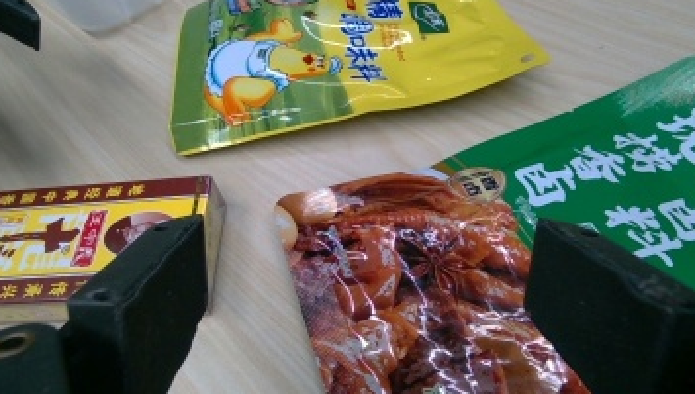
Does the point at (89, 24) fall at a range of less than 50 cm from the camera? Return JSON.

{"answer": true}

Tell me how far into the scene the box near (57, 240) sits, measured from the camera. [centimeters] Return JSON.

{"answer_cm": 17.7}

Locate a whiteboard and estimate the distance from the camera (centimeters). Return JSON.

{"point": null, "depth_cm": null}

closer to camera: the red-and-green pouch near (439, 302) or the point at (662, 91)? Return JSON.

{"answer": "red-and-green pouch near (439, 302)"}

